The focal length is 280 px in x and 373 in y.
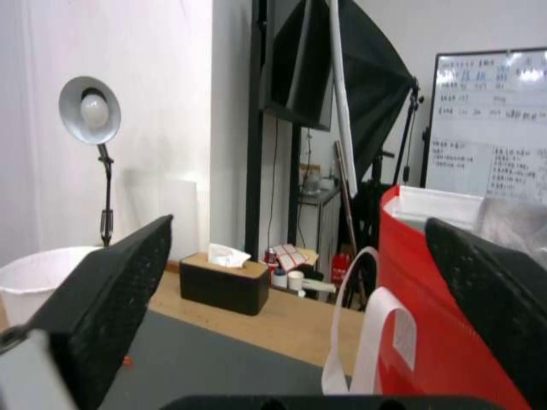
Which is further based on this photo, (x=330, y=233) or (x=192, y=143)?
(x=330, y=233)

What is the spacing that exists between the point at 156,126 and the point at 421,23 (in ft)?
7.538

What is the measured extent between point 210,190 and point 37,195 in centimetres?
81.7

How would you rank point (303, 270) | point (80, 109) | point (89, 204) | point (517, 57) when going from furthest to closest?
point (517, 57) → point (303, 270) → point (89, 204) → point (80, 109)

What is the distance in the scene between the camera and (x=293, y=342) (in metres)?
0.622

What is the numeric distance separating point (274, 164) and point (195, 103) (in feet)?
1.546

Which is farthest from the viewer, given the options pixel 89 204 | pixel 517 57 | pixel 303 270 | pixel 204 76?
pixel 517 57

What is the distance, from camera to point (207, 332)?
639mm

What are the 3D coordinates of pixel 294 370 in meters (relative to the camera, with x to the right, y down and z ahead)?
(0.038, 0.244, 0.542)

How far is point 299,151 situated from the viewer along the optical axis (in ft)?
4.782

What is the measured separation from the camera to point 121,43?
0.888 metres

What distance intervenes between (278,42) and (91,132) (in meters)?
0.592

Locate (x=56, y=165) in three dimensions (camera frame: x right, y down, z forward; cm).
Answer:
(-85.0, -11.5, 106.2)

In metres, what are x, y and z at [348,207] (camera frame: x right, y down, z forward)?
(0.639, 0.014, 2.423)

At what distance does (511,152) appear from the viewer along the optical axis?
1970 mm

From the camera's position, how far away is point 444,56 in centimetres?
207.0

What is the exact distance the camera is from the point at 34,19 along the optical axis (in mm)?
1008

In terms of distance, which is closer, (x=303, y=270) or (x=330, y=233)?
(x=303, y=270)

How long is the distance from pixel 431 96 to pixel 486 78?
1.233ft

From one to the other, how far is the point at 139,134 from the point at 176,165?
16.2 centimetres

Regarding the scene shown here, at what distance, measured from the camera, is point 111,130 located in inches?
25.85

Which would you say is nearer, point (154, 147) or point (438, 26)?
point (154, 147)

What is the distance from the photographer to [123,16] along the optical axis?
87.4 centimetres
